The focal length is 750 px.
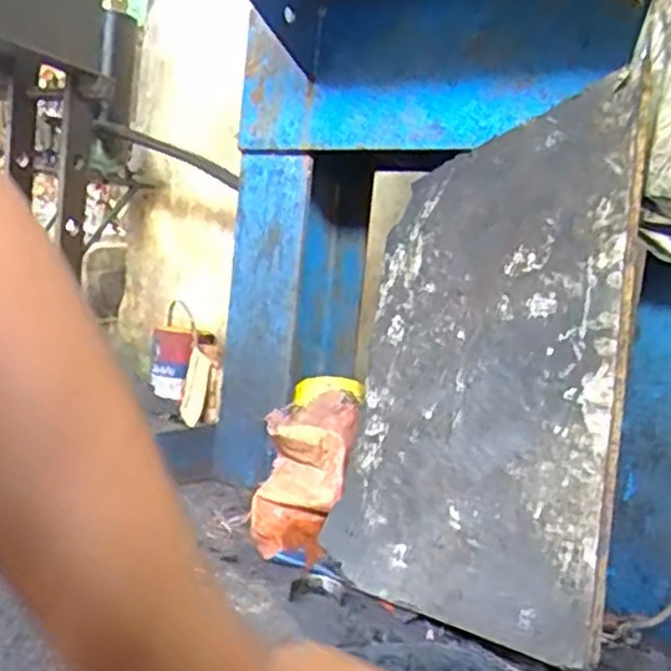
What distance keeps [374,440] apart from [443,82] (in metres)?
0.581

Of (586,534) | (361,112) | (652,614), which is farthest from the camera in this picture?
(361,112)

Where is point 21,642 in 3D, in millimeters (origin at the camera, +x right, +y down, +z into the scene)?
(-341, 334, 817)

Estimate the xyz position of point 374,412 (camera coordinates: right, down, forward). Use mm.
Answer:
(59, 119, 1154)

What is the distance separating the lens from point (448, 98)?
3.754 ft

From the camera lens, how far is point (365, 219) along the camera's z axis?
1.474m

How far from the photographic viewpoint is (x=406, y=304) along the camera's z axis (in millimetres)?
1148

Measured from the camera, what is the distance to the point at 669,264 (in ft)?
3.030

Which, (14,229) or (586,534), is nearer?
(14,229)

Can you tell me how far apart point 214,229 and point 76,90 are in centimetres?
48.7

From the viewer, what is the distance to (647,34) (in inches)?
38.18

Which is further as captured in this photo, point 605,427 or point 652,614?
point 652,614

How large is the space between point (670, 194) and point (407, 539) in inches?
21.42

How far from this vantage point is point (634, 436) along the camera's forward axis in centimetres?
99.5

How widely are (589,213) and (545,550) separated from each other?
38.4 cm

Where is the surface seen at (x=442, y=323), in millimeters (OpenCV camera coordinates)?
(151, -18, 1061)

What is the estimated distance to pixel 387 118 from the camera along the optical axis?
1.161 metres

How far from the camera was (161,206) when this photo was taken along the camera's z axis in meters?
2.193

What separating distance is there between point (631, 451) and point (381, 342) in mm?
395

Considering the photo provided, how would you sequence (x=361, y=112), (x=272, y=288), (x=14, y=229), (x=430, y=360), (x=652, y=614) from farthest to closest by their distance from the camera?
(x=272, y=288) > (x=361, y=112) > (x=430, y=360) > (x=652, y=614) > (x=14, y=229)

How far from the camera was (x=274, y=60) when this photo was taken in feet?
4.221

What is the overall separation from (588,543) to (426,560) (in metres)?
0.256
